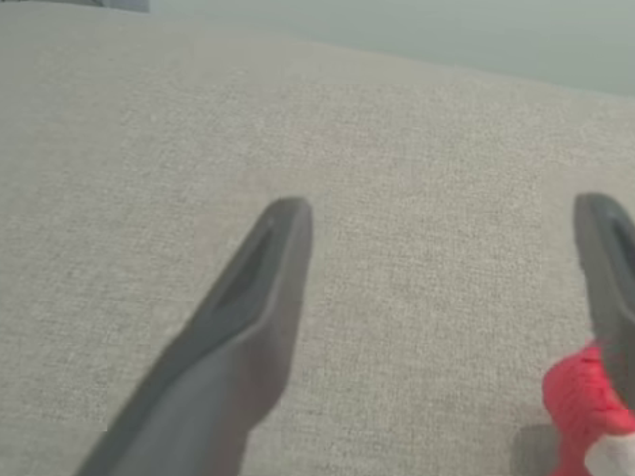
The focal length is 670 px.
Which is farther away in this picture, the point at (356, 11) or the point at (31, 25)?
point at (356, 11)
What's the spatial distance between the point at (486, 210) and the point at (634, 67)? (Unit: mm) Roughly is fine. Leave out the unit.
486
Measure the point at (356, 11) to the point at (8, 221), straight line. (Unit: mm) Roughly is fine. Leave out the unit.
499
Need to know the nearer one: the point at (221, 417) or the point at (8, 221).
point at (221, 417)
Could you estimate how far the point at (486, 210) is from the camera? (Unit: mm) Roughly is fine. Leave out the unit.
286
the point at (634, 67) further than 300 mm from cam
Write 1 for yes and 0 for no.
1
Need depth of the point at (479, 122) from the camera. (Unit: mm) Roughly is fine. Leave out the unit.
342
